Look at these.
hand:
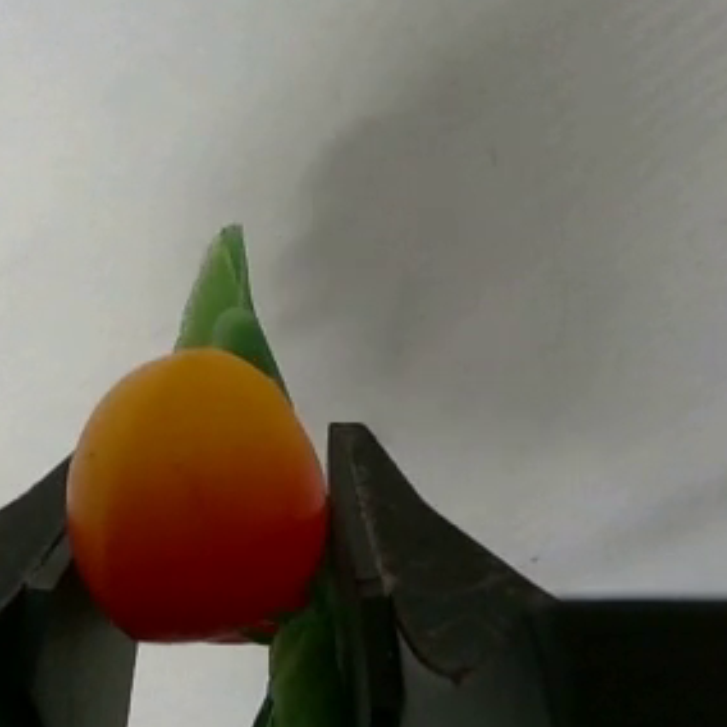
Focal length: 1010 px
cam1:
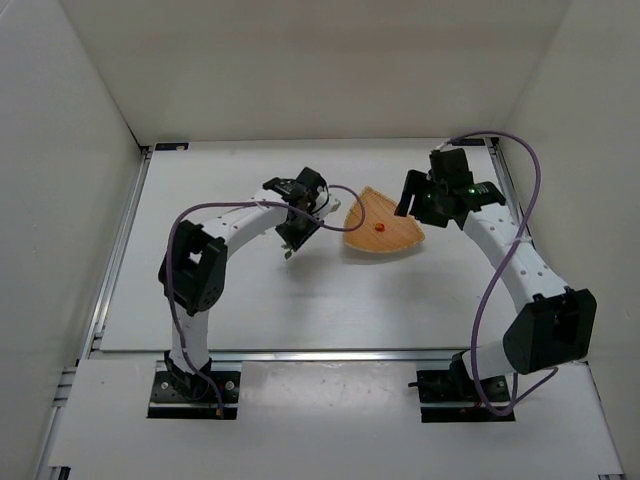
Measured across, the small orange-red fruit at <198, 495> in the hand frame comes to 2.6 cm.
